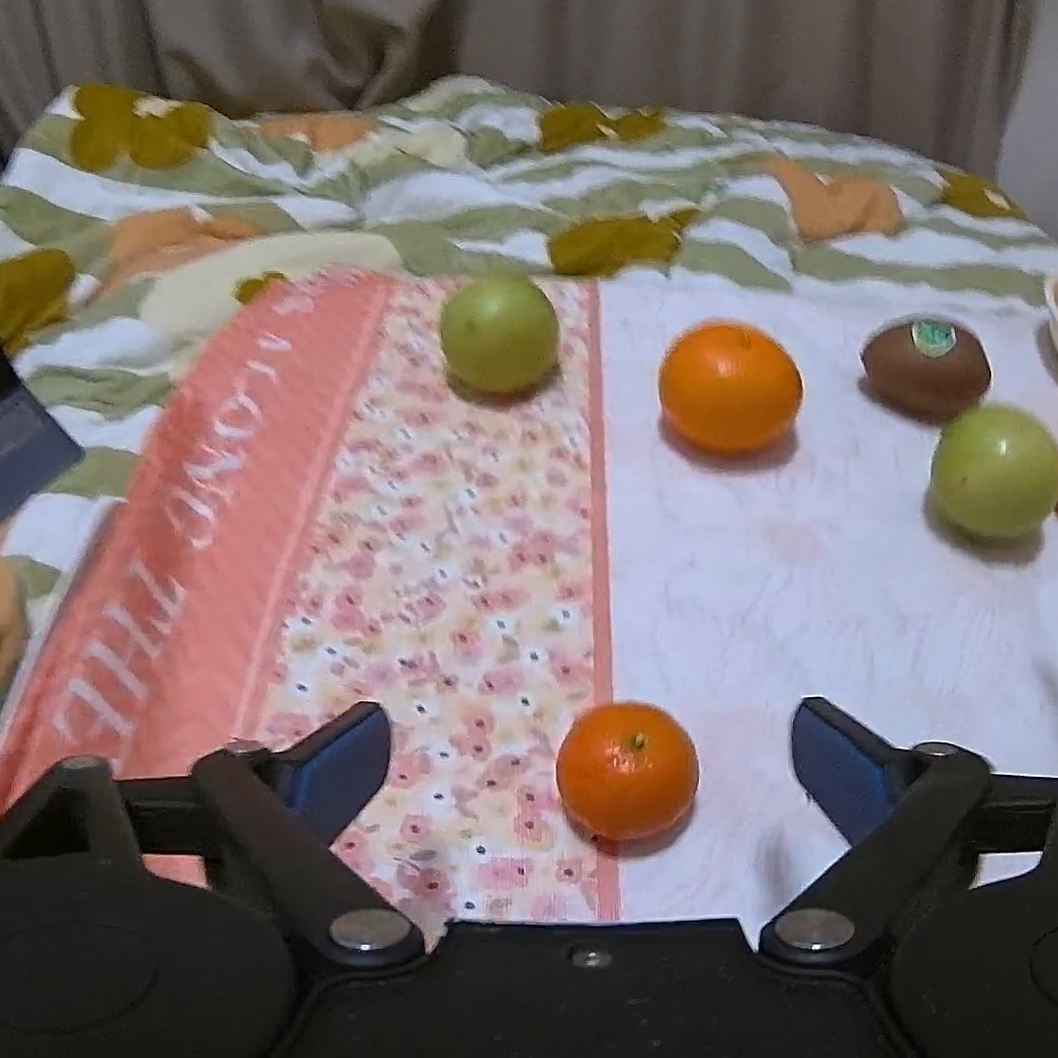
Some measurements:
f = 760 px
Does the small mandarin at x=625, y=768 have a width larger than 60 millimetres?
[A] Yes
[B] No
[B] No
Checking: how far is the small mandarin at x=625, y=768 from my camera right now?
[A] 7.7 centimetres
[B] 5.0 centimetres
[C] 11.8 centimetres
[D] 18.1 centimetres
[D] 18.1 centimetres
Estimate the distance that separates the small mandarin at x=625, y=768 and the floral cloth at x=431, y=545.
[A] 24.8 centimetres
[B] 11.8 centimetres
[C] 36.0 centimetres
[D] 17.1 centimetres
[B] 11.8 centimetres
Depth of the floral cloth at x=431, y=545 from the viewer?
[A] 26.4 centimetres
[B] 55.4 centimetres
[A] 26.4 centimetres
